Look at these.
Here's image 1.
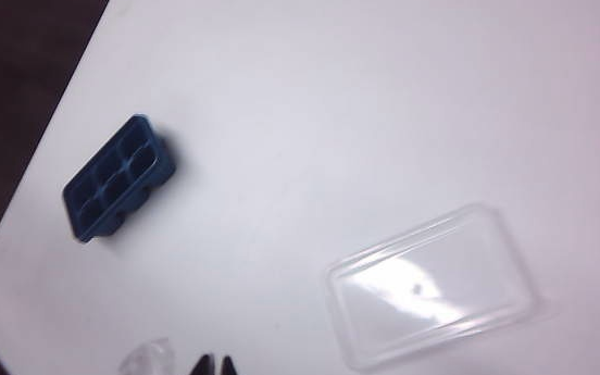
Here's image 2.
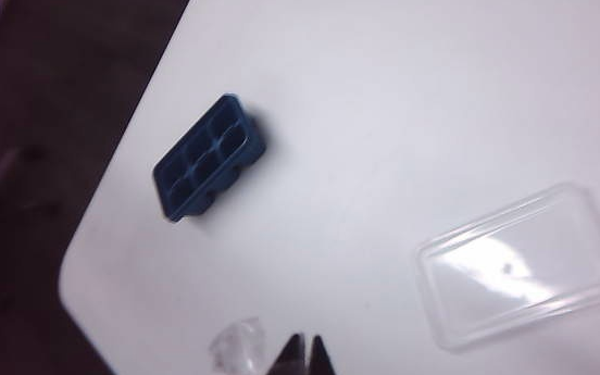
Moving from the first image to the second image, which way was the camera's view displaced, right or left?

Left

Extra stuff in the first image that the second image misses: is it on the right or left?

Right

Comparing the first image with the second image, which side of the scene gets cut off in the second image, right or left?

Right

